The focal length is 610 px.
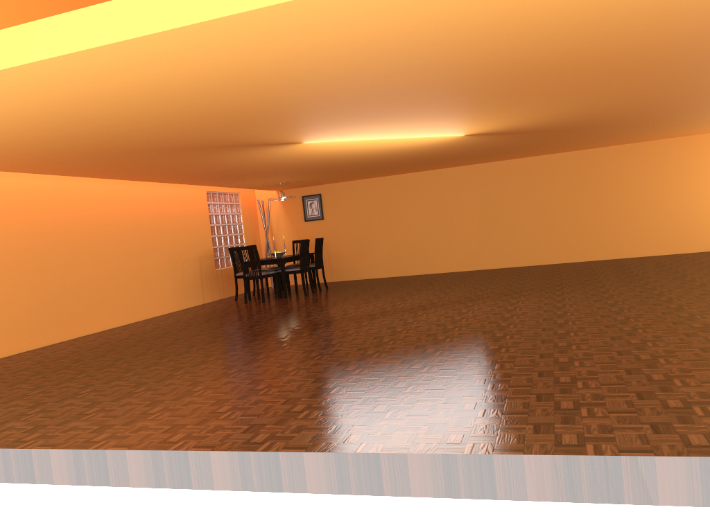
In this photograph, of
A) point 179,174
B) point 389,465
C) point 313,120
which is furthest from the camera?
point 179,174

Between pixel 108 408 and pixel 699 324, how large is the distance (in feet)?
12.1

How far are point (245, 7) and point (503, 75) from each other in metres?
2.05

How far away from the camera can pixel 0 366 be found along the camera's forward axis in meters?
5.34

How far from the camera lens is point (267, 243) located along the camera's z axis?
10868 millimetres

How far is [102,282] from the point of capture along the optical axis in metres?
7.23

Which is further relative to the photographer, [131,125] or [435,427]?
[131,125]

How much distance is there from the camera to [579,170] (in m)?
9.47

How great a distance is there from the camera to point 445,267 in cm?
1023

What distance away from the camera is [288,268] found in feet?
29.2

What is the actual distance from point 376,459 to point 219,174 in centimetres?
586

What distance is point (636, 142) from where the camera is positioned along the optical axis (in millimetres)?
9124

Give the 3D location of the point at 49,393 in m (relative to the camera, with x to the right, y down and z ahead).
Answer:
(-1.99, 0.83, 4.01)

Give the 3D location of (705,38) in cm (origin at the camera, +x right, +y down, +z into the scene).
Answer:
(198, -129, 347)

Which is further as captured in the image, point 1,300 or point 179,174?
point 179,174

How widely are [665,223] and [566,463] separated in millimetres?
8167

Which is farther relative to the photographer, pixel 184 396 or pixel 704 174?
pixel 704 174

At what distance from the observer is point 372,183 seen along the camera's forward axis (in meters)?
10.5

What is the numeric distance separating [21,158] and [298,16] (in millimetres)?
3526

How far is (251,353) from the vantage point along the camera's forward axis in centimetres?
468

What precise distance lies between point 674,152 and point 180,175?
23.0 ft

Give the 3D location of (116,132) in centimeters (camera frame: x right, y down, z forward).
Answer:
(-168, -94, 435)

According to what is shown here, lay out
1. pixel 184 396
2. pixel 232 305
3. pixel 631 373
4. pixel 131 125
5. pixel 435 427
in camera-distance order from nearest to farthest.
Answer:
pixel 435 427 → pixel 631 373 → pixel 184 396 → pixel 131 125 → pixel 232 305
